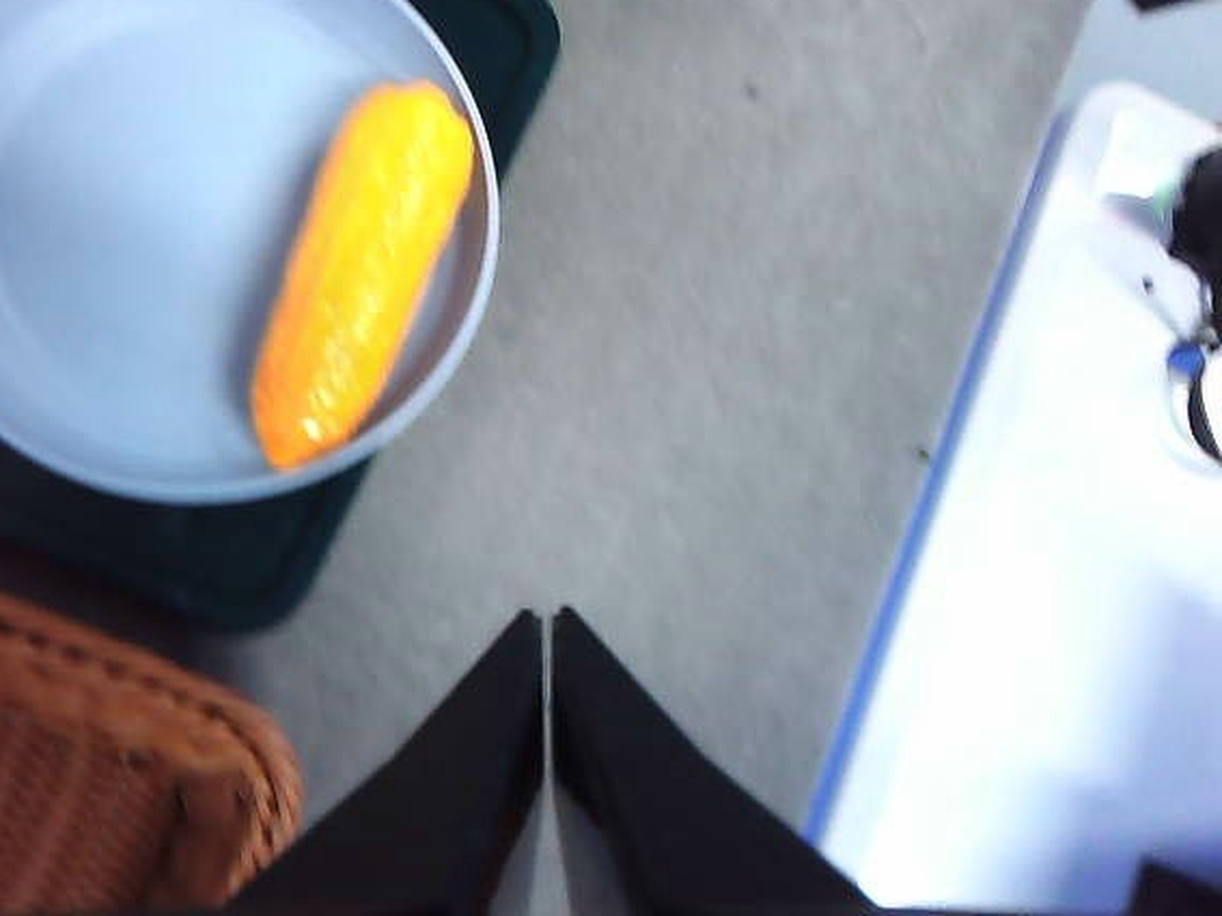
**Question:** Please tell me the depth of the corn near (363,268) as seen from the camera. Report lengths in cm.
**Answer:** 33.5 cm

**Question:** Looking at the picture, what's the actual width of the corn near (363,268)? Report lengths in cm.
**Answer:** 4.9 cm

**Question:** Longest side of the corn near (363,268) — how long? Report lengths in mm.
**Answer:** 146 mm

